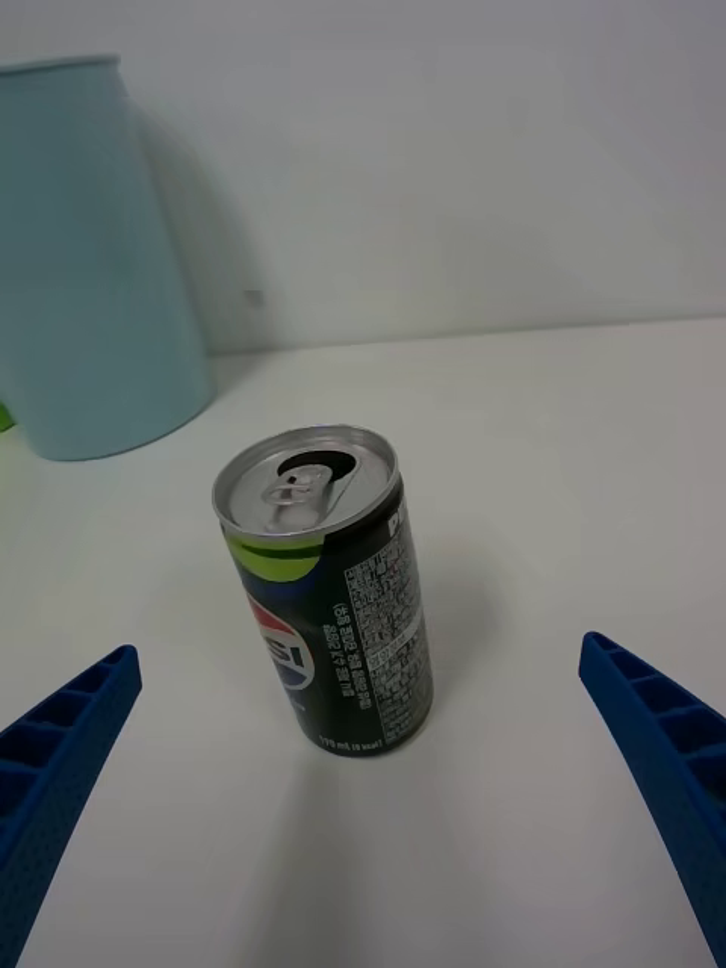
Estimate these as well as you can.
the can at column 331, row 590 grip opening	5 cm
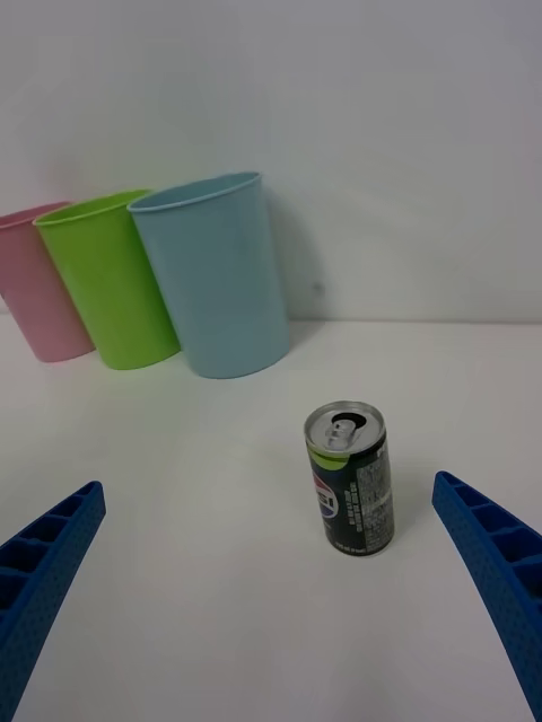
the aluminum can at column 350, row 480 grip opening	5 cm
